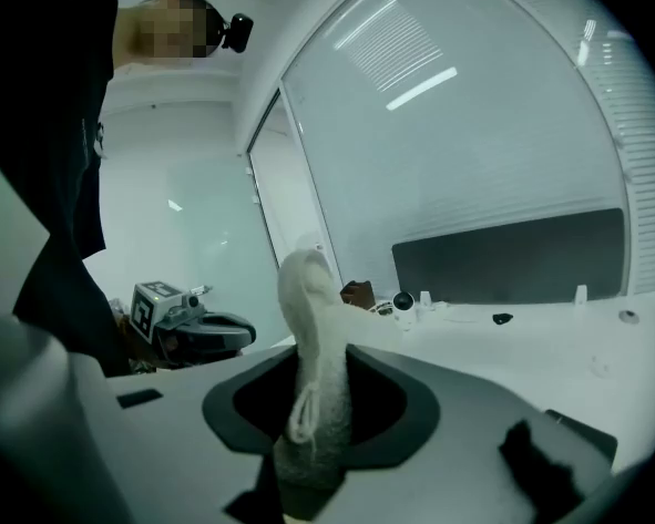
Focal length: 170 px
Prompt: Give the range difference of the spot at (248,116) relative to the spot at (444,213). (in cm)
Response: 79

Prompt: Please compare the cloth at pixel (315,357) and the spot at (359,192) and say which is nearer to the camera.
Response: cloth at pixel (315,357)

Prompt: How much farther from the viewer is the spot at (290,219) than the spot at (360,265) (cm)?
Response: 115

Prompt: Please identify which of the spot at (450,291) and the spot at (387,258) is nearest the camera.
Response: spot at (450,291)

